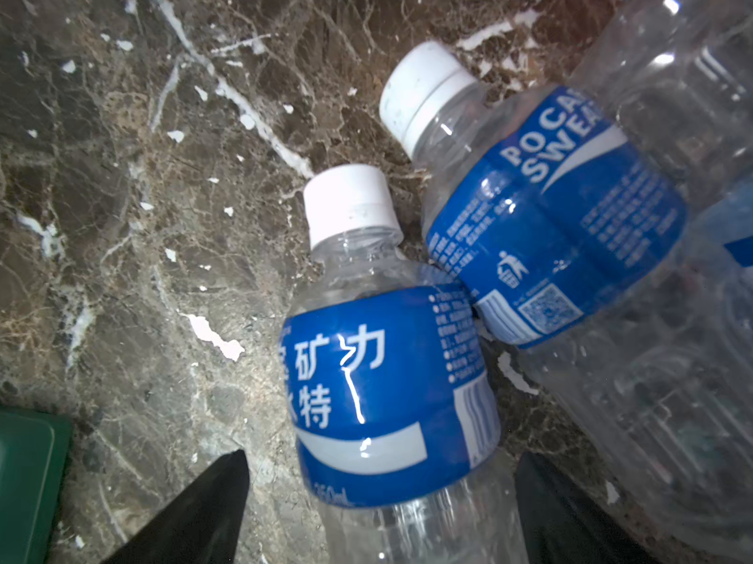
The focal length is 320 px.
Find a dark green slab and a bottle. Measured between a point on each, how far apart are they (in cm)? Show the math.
Dark green slab: pixel (7, 453), depth: about 12.4 cm
Bottle: pixel (390, 394), depth: about 7.6 cm
Difference in the image plane: about 15.3 cm
Depth difference = 12.4 - 7.6 = 4.8 cm
Distance = sqrt(difference in the image plane^2 + depth difference^2) = sqrt(15.3^2 + 4.8^2) = 16.0 cm
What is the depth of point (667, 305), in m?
0.078
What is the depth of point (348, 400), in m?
0.079
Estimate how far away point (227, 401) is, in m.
0.144
